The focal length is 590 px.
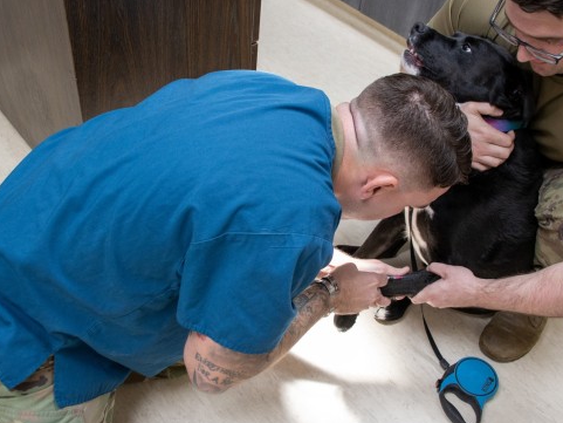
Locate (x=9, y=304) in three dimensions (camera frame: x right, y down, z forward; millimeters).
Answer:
(-453, 154, 983)

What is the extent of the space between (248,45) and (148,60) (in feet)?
1.24

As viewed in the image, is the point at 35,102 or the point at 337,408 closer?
the point at 337,408

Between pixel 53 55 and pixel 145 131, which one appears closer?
pixel 145 131

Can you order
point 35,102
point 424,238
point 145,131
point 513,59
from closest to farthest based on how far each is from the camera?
point 145,131
point 513,59
point 424,238
point 35,102

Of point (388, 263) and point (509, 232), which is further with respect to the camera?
point (388, 263)

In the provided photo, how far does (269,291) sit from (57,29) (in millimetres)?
988

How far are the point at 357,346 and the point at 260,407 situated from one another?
0.32 m

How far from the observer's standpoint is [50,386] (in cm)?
109

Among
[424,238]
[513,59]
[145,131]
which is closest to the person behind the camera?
[145,131]

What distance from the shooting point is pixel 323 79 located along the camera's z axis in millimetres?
2507

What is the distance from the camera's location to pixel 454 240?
1451mm

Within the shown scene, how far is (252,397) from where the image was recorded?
1456 mm

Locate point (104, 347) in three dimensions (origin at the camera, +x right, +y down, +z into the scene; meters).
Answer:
(-0.31, 0.24, 1.05)

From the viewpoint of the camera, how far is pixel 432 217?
4.80 feet

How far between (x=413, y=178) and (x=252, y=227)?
0.30 m

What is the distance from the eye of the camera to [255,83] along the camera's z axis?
988mm

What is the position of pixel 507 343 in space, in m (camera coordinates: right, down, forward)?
(0.60, 0.35, 1.59)

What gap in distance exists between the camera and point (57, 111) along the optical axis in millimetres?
1714

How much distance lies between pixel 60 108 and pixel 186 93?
0.87 metres

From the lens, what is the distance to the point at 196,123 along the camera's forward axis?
872mm

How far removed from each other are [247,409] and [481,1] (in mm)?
1126

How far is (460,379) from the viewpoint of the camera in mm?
1495
